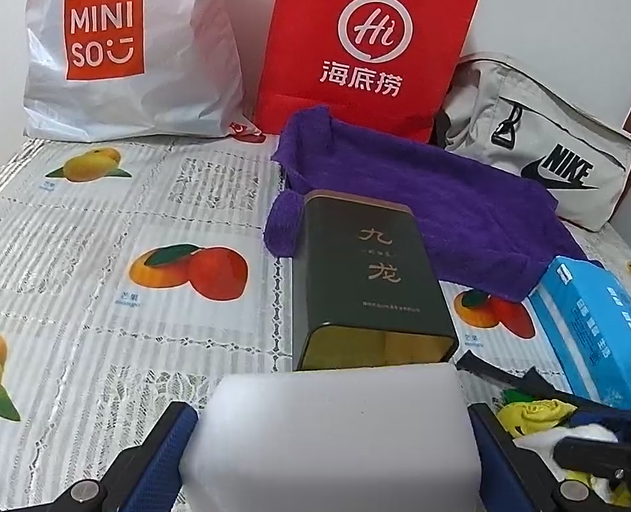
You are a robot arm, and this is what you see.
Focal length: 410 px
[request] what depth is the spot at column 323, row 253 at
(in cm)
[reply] 22.2 centimeters
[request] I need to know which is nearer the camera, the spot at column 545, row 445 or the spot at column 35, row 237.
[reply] The spot at column 545, row 445
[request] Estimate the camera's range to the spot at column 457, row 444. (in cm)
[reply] 9.3 centimeters
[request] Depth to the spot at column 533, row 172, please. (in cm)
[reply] 49.1 centimeters
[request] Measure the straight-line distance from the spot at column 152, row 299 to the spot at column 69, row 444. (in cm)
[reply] 11.0 centimeters
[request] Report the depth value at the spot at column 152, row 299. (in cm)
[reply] 24.8 centimeters
